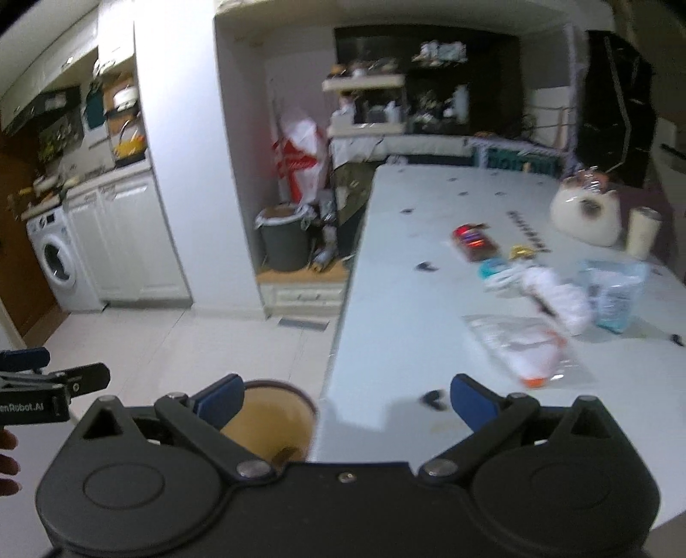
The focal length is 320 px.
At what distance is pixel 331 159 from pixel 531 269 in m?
1.097

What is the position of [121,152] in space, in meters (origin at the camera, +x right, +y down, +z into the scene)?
(-1.131, -0.718, 1.153)

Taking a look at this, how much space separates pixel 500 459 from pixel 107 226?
1.996 metres

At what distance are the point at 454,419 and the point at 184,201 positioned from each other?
1448mm

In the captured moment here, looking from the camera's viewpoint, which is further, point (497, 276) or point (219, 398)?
point (497, 276)

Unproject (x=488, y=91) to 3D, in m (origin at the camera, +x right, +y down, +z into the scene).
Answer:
(0.691, -1.037, 1.250)

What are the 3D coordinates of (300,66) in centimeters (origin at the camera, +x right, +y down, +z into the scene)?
(-25.8, -117.8, 129.8)

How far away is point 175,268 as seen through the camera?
1.527 m

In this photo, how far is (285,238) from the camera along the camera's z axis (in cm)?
139.6

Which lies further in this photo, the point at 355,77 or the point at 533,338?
the point at 355,77

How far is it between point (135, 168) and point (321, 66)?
1045 millimetres

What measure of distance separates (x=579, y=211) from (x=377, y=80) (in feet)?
3.027

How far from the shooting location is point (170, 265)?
4.976ft

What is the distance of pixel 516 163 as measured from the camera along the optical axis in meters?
1.079

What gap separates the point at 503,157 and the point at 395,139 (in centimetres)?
44.3

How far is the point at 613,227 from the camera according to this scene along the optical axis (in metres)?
0.483

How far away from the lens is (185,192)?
1.257 meters

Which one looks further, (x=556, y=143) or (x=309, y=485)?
(x=556, y=143)

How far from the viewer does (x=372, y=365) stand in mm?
317

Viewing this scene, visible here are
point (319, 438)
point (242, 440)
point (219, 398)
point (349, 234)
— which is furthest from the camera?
point (349, 234)

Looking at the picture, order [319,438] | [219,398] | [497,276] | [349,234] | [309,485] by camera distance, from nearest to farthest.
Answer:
[309,485] → [219,398] → [319,438] → [497,276] → [349,234]

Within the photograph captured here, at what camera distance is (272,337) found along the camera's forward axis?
1489 millimetres

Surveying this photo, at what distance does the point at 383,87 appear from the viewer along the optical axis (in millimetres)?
1116
